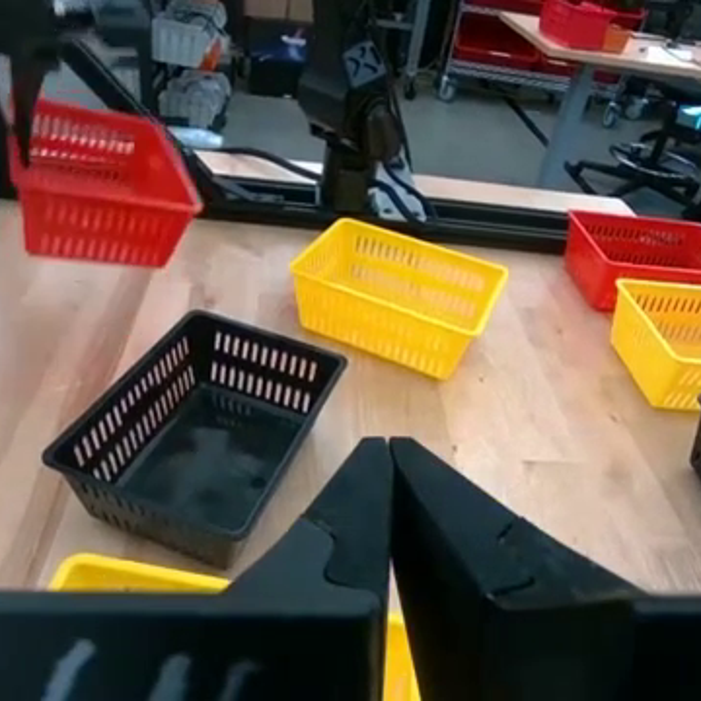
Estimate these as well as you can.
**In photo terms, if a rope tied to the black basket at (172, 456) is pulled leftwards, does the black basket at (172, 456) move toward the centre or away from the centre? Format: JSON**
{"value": "away from the centre"}

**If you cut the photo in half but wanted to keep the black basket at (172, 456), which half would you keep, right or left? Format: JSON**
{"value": "left"}

